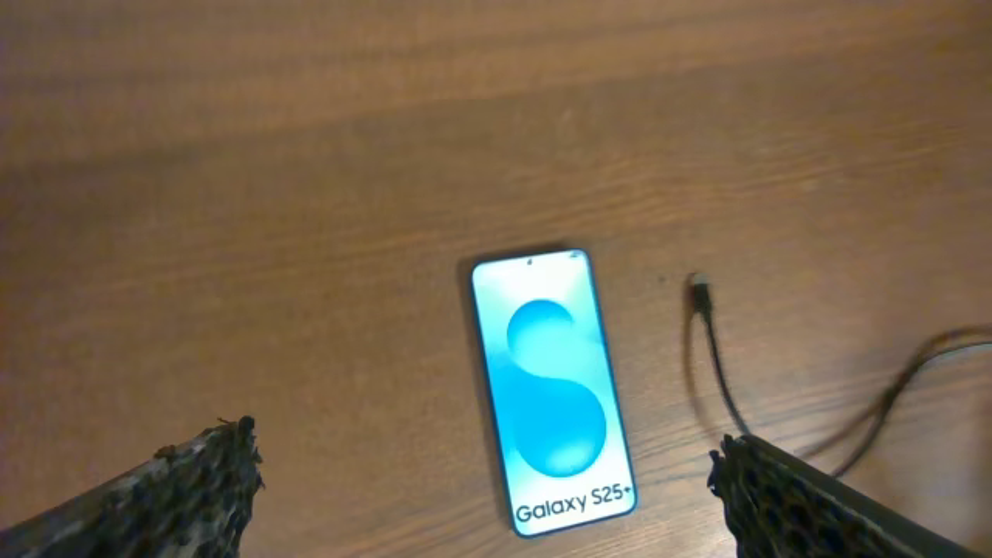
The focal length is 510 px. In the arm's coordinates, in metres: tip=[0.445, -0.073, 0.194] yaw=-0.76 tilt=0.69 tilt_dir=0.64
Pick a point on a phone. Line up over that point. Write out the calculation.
Phone: pixel (549, 372)
Where the gripper would land: (445, 413)
Gap right in the image: about 0.060 m
Gap up in the image: about 0.024 m
Image right, in the arm's axes = (cos(yaw), sin(yaw)) = (cos(-0.76), sin(-0.76)) = (0.725, -0.689)
Image up, in the arm's axes = (-sin(yaw), cos(yaw)) = (0.689, 0.725)
Move = gap right * image right + gap up * image up = 0.060 * (0.725, -0.689) + 0.024 * (0.689, 0.725) = (0.060, -0.024) m
Goal = tip + move = (0.445, -0.073) + (0.060, -0.024) = (0.505, -0.097) m
Length of the move = sqrt(0.060^2 + (-0.024)^2) = 0.065 m
Already lined up (within 0.02 m)? 0.065 >= 0.02, so no
